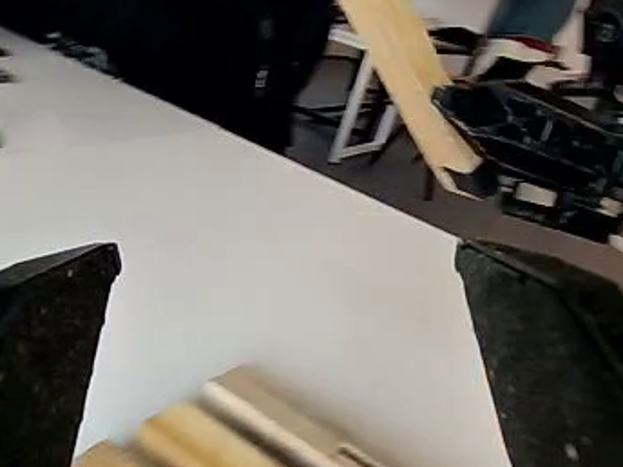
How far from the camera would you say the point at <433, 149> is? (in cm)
27.7 cm.
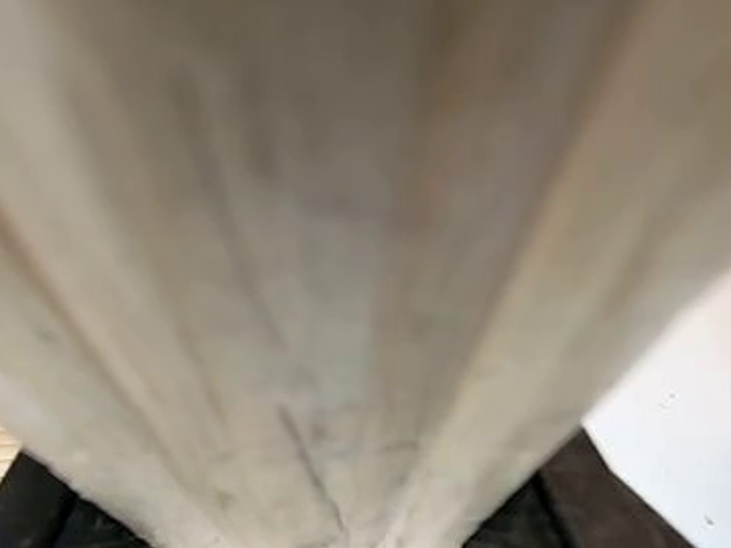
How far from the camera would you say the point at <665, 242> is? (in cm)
5.0 cm.
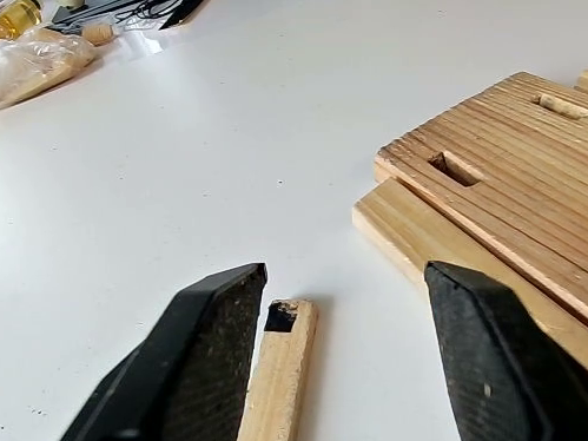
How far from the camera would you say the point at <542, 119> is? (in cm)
21.5 cm.
